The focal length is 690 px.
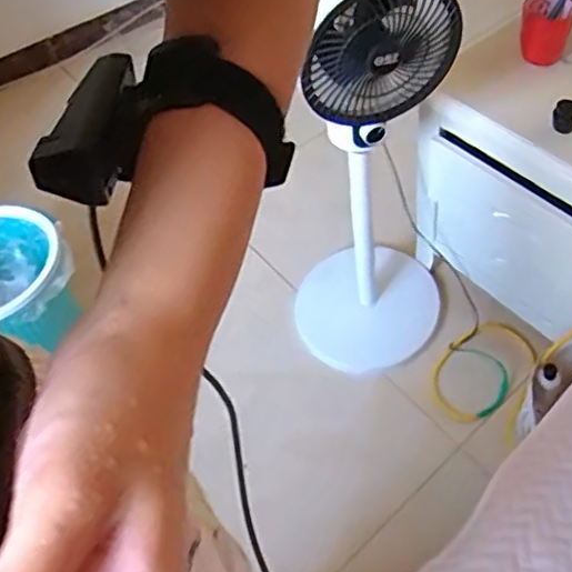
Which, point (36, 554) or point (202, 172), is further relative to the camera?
point (202, 172)

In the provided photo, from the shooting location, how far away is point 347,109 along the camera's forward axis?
87.7 centimetres

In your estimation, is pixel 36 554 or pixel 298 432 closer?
pixel 36 554

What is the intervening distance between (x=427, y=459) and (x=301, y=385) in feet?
0.82

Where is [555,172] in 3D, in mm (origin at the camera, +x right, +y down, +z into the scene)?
(381, -158, 929)

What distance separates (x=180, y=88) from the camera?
0.911ft

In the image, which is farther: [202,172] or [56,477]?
[202,172]

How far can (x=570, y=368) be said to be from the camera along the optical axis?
112.8cm

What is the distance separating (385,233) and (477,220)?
0.31 meters

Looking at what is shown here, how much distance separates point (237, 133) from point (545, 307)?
0.98m

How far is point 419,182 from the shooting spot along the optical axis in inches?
46.96

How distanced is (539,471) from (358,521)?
1.319 feet

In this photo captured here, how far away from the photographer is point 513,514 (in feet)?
2.59

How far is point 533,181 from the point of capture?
977mm

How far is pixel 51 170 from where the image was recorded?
0.994 feet

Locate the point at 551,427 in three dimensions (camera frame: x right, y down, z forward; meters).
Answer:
(0.321, 0.167, 0.841)

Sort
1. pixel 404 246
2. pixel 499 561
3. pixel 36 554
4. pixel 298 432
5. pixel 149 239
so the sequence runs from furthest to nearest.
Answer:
pixel 404 246 → pixel 298 432 → pixel 499 561 → pixel 149 239 → pixel 36 554

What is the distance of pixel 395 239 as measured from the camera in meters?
1.40

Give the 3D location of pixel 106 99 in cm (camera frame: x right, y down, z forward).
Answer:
(-8.1, -8.6, 31.7)

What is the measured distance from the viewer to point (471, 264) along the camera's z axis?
124.0 centimetres

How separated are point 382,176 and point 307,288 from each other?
0.27 metres

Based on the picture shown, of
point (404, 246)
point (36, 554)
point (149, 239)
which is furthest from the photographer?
point (404, 246)

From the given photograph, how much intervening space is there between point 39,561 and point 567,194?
0.90 m
